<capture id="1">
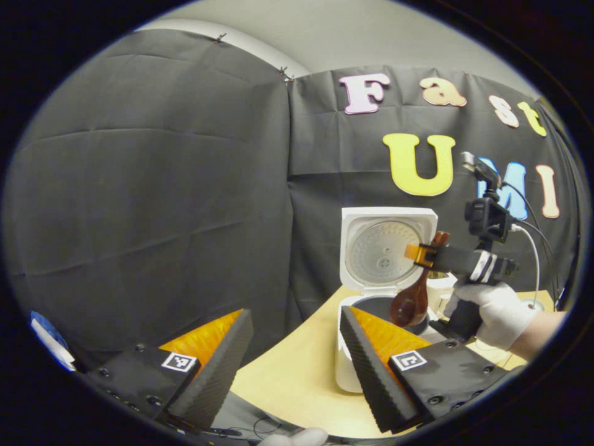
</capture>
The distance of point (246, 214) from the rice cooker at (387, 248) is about 0.635 meters.
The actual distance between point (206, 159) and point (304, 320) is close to 1.244 meters.
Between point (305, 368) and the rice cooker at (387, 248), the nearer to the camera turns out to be point (305, 368).
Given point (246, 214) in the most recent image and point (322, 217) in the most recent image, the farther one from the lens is point (322, 217) in the most recent image.
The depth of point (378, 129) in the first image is 0.864 meters.
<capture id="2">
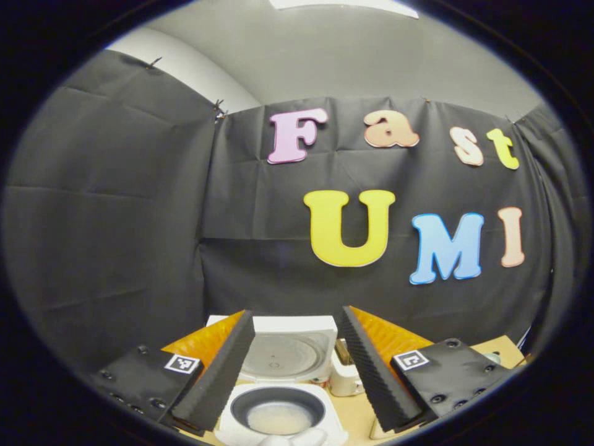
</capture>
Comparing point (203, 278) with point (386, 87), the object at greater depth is point (386, 87).
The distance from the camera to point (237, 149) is 1.007 meters.
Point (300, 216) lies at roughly 0.836 meters from the camera.
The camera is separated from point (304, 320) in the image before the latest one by 1.209 meters.
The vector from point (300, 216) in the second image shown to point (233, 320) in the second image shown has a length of 0.721 meters.
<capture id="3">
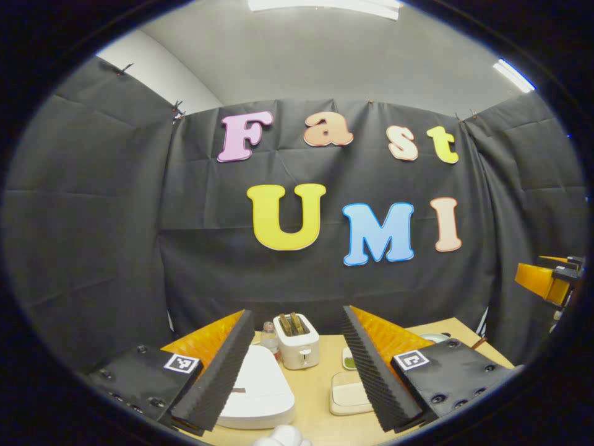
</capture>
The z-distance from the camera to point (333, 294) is 0.894 meters.
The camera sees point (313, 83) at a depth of 2.239 meters.
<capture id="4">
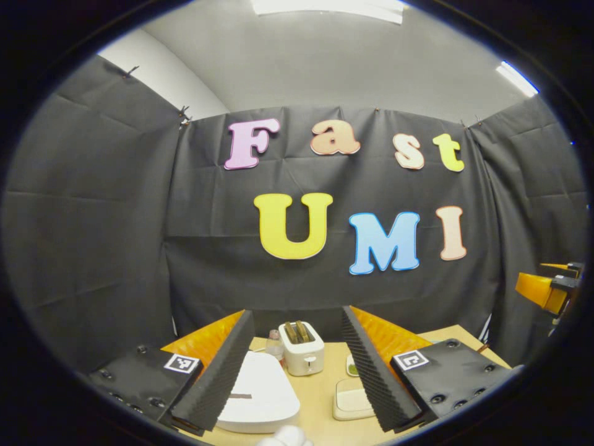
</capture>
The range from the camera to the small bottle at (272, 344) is 0.573 meters.
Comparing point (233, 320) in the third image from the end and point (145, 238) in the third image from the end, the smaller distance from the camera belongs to point (233, 320) in the third image from the end.
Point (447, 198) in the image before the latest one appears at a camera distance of 0.858 meters.
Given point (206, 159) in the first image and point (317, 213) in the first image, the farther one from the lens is point (317, 213) in the first image.
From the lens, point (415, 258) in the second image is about 0.690 meters away.
